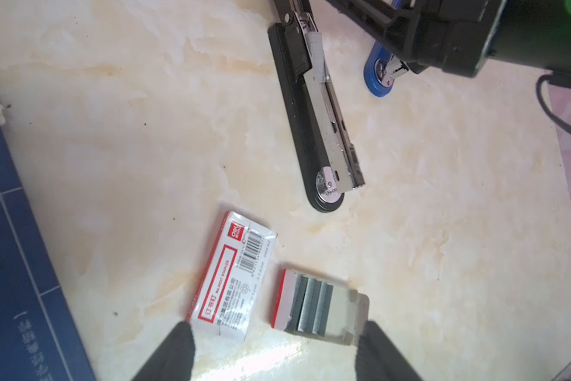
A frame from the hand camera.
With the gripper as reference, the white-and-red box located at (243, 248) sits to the left.
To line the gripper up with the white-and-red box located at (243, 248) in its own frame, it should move 19 millimetres left and 43 millimetres down.
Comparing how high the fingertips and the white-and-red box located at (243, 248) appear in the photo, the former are lower.
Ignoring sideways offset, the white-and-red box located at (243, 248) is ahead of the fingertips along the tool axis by 91 millimetres.
